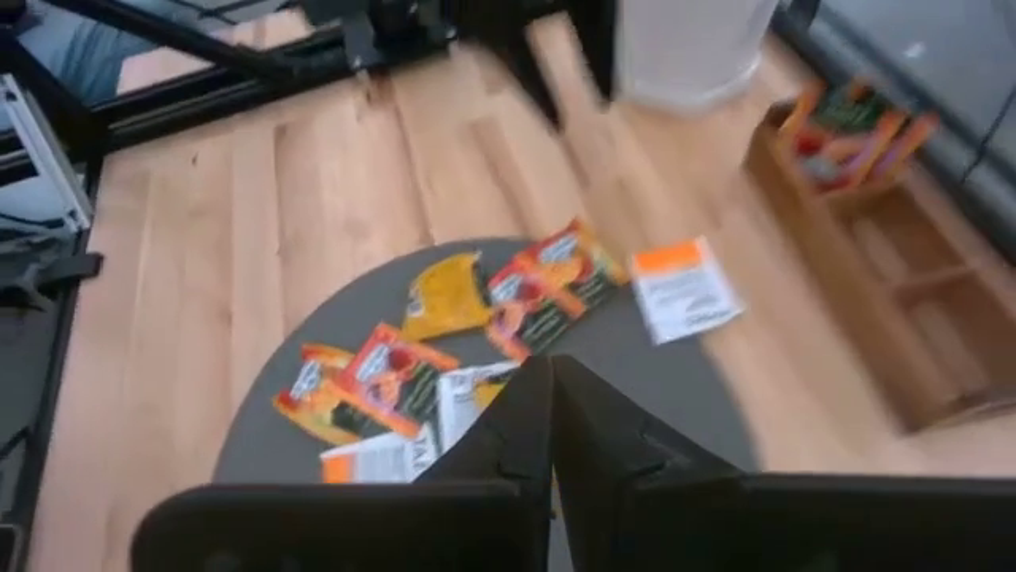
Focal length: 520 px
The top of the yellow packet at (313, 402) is 1.5 cm above the table.
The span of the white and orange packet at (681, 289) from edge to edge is 6.8 cm.
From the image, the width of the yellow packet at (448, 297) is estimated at 6.0 cm.
